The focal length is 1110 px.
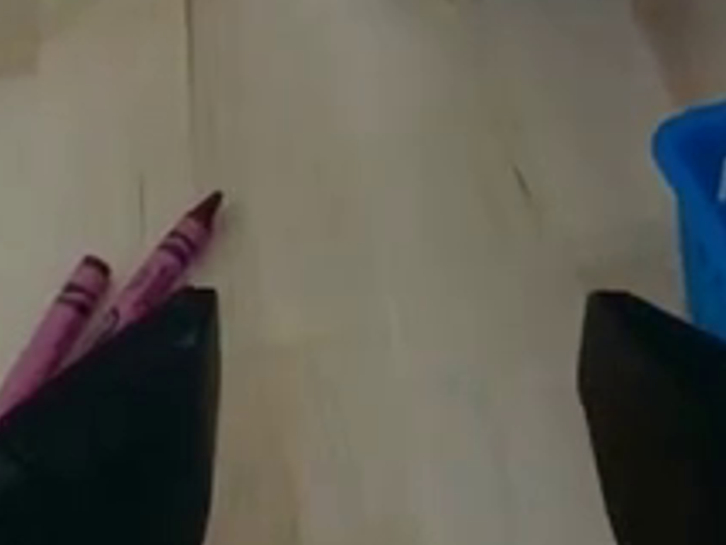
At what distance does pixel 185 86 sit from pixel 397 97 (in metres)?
0.062

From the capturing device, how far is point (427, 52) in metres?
0.319

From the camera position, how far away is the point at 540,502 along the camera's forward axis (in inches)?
9.59

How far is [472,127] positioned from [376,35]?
45 millimetres

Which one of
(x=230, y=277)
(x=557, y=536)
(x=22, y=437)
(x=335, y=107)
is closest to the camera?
(x=22, y=437)

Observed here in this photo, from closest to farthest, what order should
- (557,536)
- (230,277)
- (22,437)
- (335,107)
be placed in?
1. (22,437)
2. (557,536)
3. (230,277)
4. (335,107)

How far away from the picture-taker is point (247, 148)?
30.3 cm

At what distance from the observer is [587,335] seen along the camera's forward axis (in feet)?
0.355

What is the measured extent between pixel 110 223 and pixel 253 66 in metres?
0.065

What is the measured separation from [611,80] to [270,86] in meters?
0.096

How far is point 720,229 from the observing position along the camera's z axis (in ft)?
0.698

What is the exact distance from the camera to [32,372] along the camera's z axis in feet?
0.857

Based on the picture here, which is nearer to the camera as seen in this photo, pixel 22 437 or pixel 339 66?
pixel 22 437

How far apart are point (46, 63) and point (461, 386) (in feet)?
0.534

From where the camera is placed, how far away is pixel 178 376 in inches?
3.35

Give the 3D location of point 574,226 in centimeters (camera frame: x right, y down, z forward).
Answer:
(5.3, -1.2, 28.2)

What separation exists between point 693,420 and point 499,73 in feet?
0.781

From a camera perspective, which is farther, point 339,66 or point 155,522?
point 339,66

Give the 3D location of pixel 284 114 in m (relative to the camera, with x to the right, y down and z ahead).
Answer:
(-0.022, -0.045, 0.309)

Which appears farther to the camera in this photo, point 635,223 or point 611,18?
point 611,18

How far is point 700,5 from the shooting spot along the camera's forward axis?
32.3 centimetres

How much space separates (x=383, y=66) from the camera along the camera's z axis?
31.7cm

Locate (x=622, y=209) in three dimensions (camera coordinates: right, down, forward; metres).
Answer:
(0.065, -0.017, 0.284)
